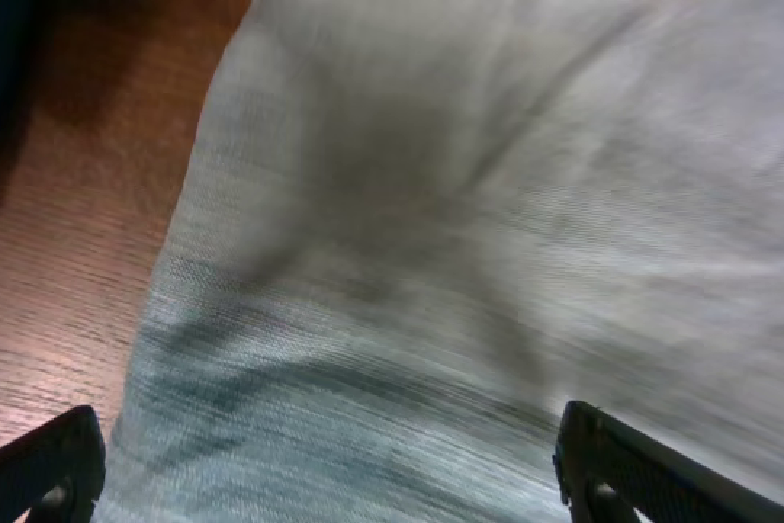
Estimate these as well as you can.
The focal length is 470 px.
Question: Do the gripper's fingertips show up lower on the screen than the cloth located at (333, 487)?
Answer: no

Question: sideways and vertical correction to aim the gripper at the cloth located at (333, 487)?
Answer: 0.0 in right, then 0.7 in down

